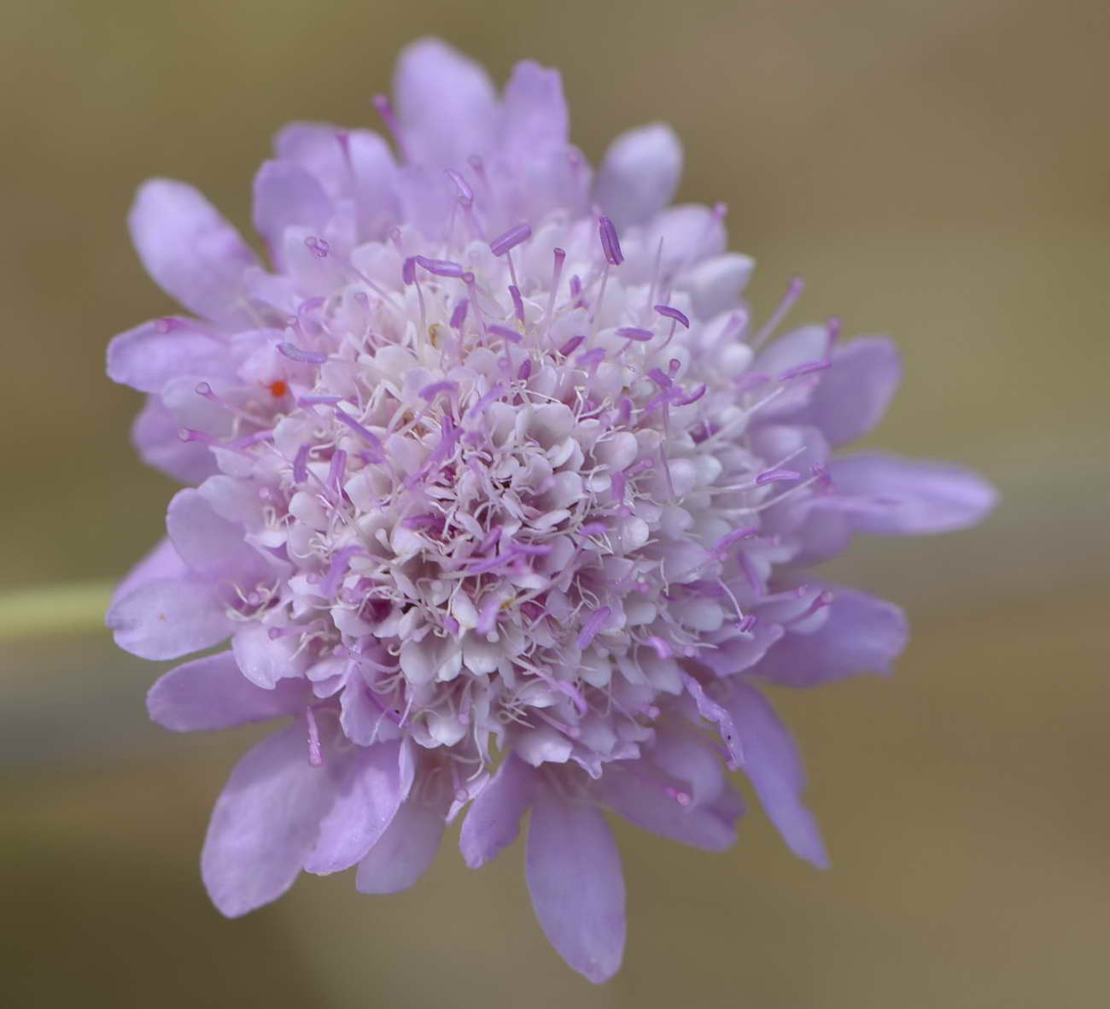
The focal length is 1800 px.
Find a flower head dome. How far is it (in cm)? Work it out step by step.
Location: (495, 501)
Opposite edges: (355, 135), (615, 968)
Size in pixels = sqrt((615 - 355)^2 + (968 - 135)^2) = 873 px
Actual size ≈ 3.0 cm
Distance = focal length * actual size / size in pixels = 1800 * 3.0 / 873 = 6.2 cm
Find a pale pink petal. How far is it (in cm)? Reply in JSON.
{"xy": [576, 884], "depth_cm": 6.2}
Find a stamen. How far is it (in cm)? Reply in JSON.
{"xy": [778, 313], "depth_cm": 6.8}
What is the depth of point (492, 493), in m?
0.059
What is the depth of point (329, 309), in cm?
6.3
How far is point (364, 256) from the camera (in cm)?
6.3
